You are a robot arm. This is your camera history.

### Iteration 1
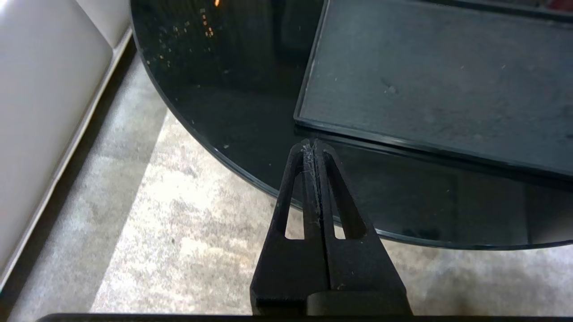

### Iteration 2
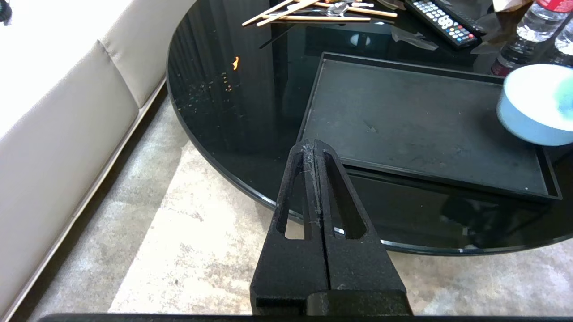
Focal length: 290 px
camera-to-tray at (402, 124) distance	45.0 centimetres
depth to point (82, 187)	73.6 centimetres
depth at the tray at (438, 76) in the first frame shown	36.0 centimetres
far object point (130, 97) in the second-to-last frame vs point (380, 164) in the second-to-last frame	point (130, 97) in the second-to-last frame
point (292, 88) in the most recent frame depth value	51.4 centimetres
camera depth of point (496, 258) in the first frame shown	68.4 centimetres
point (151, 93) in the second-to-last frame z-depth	90.1 centimetres
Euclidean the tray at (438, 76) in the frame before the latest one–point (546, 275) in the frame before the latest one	63.0 centimetres
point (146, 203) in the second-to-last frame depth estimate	76.5 centimetres
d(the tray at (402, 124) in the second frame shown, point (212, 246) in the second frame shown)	59.0 centimetres
